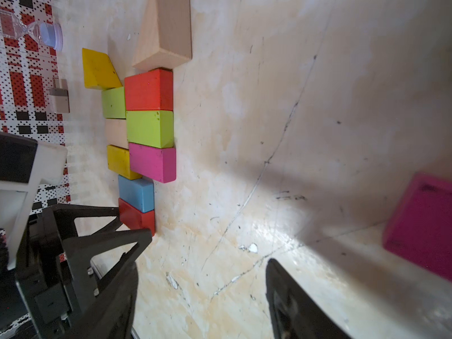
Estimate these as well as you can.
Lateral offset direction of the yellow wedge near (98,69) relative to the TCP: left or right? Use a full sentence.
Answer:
Horizontally, the yellow wedge near (98,69) is offset from the gripper to the left.
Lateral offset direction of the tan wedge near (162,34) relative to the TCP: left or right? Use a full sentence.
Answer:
Horizontally, the tan wedge near (162,34) is offset from the gripper to the left.
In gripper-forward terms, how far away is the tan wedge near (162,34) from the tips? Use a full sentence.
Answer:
The tan wedge near (162,34) lies ahead of the gripper tips, along the gripper axis, by 84mm.
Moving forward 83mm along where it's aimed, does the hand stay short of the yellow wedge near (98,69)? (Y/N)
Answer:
Y
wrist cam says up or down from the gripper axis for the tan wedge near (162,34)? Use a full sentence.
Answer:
In the gripper's camera frame, the direction toward the tan wedge near (162,34) is up.
